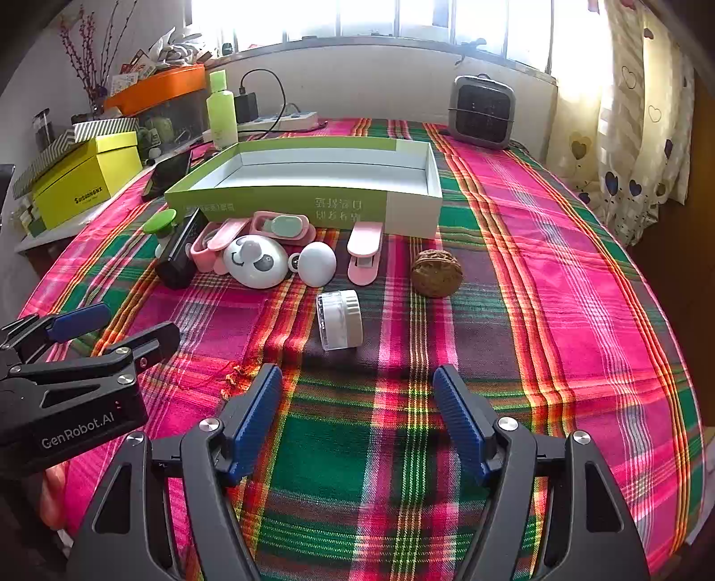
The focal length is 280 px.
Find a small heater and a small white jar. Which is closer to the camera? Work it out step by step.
Small heater: at (482, 105), depth ≈ 35.0 cm
Small white jar: at (338, 309), depth ≈ 12.1 cm
Comparison: 12.1 < 35.0
Answer: small white jar
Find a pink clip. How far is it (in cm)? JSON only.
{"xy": [366, 238], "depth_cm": 16.0}
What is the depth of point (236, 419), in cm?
7.5
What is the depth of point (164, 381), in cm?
11.9
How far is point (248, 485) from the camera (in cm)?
8.8
